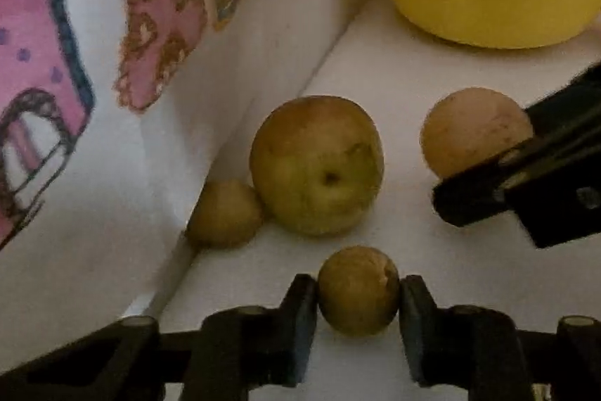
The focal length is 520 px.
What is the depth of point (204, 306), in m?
0.18
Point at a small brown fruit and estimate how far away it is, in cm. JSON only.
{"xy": [225, 218], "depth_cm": 18.7}
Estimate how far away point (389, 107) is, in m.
0.29
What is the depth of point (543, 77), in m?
0.33
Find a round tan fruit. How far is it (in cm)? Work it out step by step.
Pixel: (315, 151)
Opposite edges: (316, 96), (316, 236)
Span in the image = 236 - 96 = 140 px
Actual span: about 5.1 cm
Depth = focal length * actual span / span in the image = 520 * 5.1 / 140 = 18.9 cm
